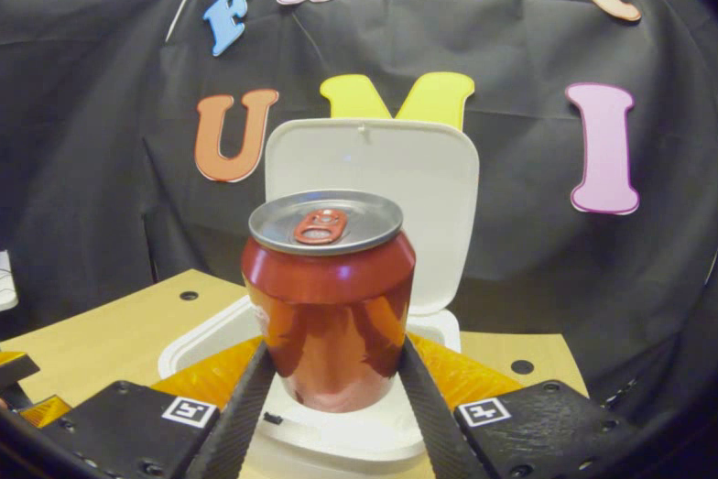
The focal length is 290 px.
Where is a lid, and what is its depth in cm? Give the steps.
Position in the image: (318, 223)
Opposite edges: (248, 222), (401, 222)
Apparent size = 401 - 248 = 153 px
Real size ≈ 5.1 cm
Distance = focal length * real size / apparent size = 290 * 5.1 / 153 = 9.7 cm
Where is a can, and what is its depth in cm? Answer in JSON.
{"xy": [330, 260], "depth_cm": 8.3}
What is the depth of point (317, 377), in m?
0.099
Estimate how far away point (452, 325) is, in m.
0.246
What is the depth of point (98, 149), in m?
0.788
